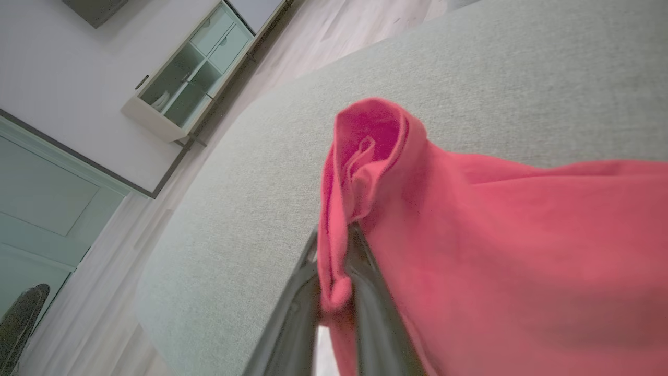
Which of the surface at <224, 55> or the surface at <234, 250> is the shorter distance from the camera? -> surface at <234, 250>
Estimate the camera's range to the surface at <218, 48>. Answer in feet. Leave out the unit. -> 6.2
Tell me how far it is between the surface at <234, 250> and the surface at <224, 55>. Answer in feet. Leave out the unit. -> 7.2
Can you tell me which is farther away, the surface at <133, 56> or the surface at <378, 69>? -> surface at <133, 56>
